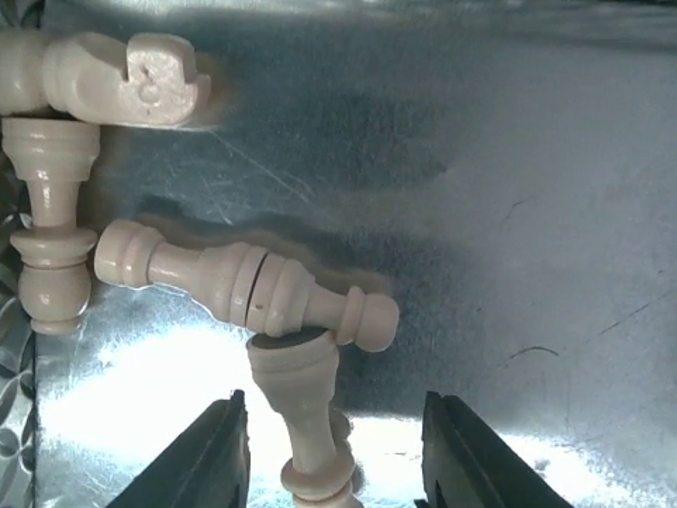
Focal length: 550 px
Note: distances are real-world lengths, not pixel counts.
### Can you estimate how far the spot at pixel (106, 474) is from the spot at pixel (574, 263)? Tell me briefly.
About 11.3 centimeters apart.

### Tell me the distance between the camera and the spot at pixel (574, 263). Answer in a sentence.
I'd say 11.5 centimeters.

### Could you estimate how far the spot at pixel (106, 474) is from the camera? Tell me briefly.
Depth: 12.5 centimeters.

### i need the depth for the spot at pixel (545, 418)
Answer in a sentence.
Its depth is about 12.1 centimeters.

